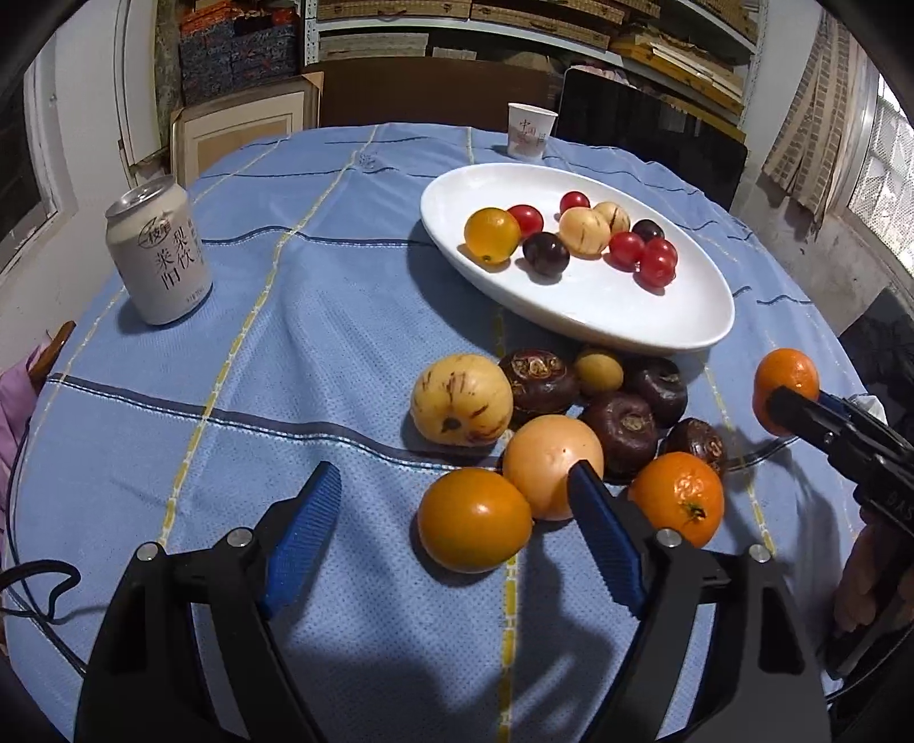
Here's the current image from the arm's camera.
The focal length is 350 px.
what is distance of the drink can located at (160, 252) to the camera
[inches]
5.7 in
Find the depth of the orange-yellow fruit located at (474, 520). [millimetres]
103 mm
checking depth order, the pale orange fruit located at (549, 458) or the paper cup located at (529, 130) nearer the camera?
the pale orange fruit
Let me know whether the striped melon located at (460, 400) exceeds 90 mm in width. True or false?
false
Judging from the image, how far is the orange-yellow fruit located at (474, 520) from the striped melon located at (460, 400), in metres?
0.045 m
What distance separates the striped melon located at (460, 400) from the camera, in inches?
5.1 in
